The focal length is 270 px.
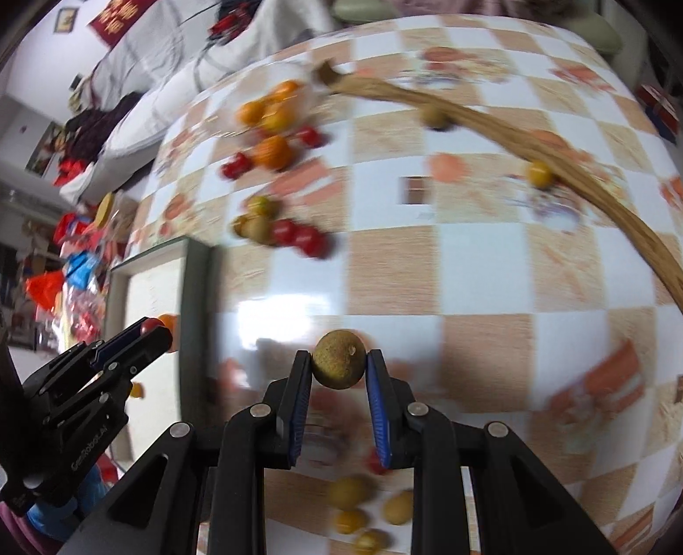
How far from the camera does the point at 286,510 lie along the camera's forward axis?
0.521ft

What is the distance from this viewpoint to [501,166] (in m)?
0.173

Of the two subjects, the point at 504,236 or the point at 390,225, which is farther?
the point at 390,225

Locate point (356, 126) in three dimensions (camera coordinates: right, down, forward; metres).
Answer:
(0.015, -0.146, 0.231)

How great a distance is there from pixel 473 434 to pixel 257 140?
11.27 inches

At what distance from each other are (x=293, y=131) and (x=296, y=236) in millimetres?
130

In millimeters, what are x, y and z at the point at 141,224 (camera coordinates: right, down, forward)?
(-320, -91, 342)

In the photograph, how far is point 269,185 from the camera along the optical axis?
24.7cm

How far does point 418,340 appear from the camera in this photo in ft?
0.544

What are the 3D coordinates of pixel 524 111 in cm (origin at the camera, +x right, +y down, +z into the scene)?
(17.2, -15.9, 17.4)

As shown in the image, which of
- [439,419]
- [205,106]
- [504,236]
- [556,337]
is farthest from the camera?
[205,106]

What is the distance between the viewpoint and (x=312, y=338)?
19.2 cm

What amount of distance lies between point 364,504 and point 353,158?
0.915ft

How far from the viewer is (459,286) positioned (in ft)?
0.542

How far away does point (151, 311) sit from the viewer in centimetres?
26.9

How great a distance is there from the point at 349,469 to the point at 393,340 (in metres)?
0.100

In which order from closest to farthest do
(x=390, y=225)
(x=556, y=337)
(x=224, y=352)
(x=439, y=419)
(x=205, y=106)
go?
(x=439, y=419) → (x=556, y=337) → (x=390, y=225) → (x=224, y=352) → (x=205, y=106)

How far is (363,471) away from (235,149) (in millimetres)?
358

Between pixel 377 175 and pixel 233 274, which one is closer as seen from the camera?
pixel 377 175

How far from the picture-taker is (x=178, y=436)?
55mm

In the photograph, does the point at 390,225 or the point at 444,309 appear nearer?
the point at 444,309

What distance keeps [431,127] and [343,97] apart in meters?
0.115

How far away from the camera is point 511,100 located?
0.181 meters
